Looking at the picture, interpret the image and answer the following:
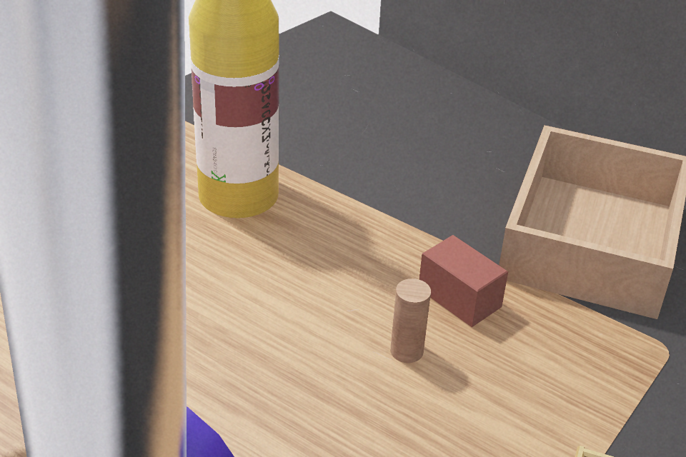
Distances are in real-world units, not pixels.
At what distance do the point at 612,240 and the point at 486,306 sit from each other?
0.168 metres

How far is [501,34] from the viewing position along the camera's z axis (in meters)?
1.280

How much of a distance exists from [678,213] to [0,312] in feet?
1.906

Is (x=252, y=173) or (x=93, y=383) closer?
(x=93, y=383)

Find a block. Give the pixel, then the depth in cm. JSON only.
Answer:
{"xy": [463, 280], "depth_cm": 87.5}

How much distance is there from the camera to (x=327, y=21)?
1296 mm

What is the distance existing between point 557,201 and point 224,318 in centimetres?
34.8

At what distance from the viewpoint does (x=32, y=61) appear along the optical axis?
0.358 metres

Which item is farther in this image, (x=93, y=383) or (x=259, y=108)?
(x=259, y=108)

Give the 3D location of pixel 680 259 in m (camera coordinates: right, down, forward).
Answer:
(0.306, 0.028, 0.974)

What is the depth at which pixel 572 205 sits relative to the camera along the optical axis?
40.30 inches

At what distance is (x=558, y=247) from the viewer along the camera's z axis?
35.42 inches

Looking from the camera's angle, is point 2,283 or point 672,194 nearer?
point 2,283

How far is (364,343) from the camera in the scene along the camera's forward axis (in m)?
0.874

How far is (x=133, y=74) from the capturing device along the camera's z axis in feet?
1.222

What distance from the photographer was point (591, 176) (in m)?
1.038

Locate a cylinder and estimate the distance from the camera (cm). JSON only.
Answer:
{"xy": [410, 320], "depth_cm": 82.9}

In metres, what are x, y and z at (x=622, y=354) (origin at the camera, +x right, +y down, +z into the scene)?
(0.227, 0.103, 0.875)

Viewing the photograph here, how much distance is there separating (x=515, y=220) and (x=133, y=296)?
53.0cm
